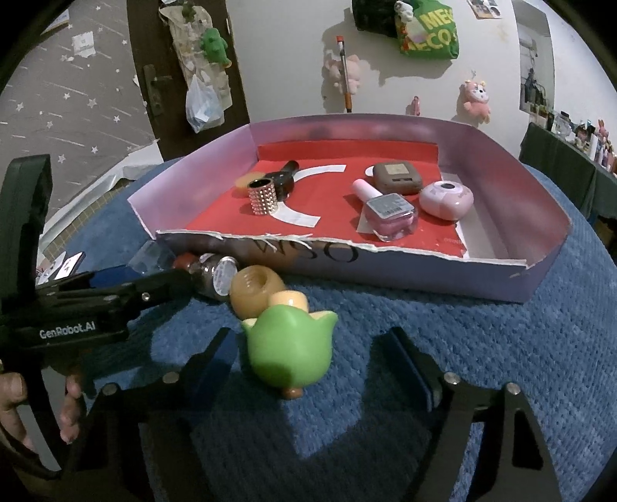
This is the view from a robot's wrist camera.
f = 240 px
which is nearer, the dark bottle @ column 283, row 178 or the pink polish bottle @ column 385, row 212 the pink polish bottle
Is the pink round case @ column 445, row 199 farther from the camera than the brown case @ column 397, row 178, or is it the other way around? the brown case
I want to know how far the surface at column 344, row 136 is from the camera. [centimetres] roughly 27.4 centimetres
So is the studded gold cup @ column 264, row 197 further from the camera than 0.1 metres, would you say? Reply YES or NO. YES
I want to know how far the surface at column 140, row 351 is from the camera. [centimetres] roughly 13.0 centimetres
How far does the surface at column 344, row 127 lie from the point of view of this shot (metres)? roughly 0.265 metres
